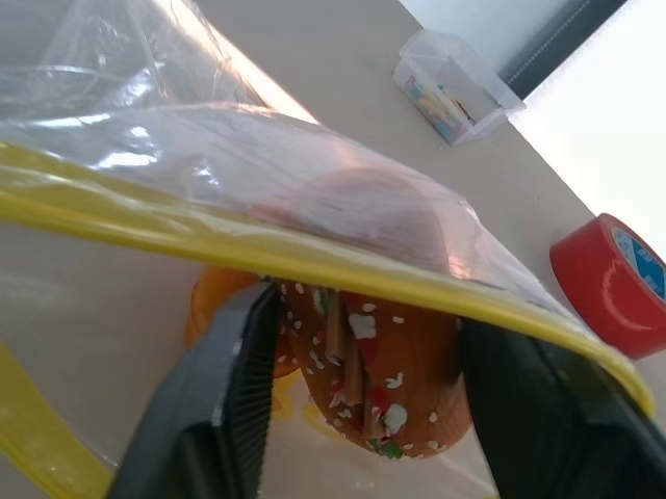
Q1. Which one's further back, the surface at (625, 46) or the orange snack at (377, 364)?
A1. The surface at (625, 46).

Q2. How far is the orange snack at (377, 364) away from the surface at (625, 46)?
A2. 30.2 in.

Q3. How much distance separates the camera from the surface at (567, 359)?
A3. 2.6 in.

